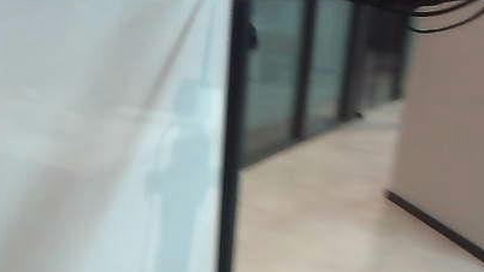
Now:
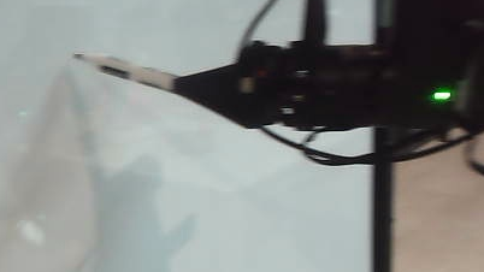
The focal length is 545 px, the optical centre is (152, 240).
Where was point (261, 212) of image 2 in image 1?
[117, 170]
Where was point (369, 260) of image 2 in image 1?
[216, 241]
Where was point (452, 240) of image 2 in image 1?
[277, 253]
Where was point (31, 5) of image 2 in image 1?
out of view
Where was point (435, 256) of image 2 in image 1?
[263, 267]
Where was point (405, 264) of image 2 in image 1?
out of view
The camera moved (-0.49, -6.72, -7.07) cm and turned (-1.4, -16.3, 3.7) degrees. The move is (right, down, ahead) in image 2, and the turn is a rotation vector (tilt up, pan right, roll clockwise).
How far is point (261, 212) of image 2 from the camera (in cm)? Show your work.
Same point in image 1: (117, 170)
Lens distortion: small
Without the rotation = (117, 170) rotated by (1.4, 16.3, -3.7) degrees = (269, 152)
Shift in y = 152 - 212 = -60 px
Pixels from centre = 152 - 240 = -88 px
Depth = (focal length × move down - pixels from centre × move ahead) / shift = (545 × (-6.72) - (-88) × (-7.07)) / (-60) = (-3662.4 - 622.16) / (-60) = -4284.56 / (-60) = 71.4 cm
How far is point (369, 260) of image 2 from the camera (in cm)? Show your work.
Same point in image 1: (216, 241)
Lens distortion: small
Without the rotation = (216, 241) rotated by (1.4, 16.3, -3.7) degrees = (383, 217)
Shift in y = 217 - 260 = -43 px
Pixels from centre = 217 - 240 = -23 px
Depth = (focal length × move down - pixels from centre × move ahead) / shift = (545 × (-6.72) - (-23) × (-7.07)) / (-43) = (-3662.4 - 162.61) / (-43) = -3825.01 / (-43) = 89.0 cm
